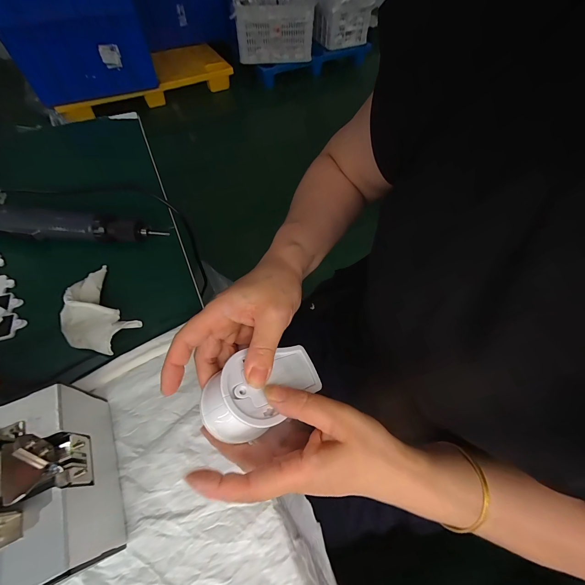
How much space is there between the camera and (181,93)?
178.1 centimetres

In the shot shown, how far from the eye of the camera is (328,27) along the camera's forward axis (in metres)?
2.032

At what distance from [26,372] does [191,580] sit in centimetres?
27.3

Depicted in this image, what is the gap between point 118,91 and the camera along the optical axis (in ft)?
5.256

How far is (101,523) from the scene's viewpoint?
0.236m

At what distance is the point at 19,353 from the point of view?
32.4 centimetres

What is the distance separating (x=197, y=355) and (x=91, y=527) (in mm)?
158

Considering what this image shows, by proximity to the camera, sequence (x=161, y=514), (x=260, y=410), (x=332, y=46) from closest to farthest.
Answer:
(x=260, y=410), (x=161, y=514), (x=332, y=46)

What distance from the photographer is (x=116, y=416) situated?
0.288m

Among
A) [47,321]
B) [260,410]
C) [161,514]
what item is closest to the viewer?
[260,410]

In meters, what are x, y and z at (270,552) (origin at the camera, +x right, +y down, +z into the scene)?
(-0.018, 0.214, 0.234)

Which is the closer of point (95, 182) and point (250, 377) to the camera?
point (250, 377)

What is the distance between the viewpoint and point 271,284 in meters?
0.239

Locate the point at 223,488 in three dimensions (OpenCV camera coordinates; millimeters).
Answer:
(-46, 132, 191)

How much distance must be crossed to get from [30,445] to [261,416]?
15.8 centimetres

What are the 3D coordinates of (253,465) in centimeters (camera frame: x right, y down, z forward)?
(-3.1, 13.9, 22.9)

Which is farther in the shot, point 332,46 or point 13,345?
point 332,46

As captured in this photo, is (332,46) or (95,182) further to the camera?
(332,46)

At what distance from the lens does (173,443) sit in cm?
27.3

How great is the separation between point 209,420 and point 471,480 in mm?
211

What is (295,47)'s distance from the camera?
74.66 inches

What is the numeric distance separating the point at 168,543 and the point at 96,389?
0.160 meters

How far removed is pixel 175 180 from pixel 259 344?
1.395 m
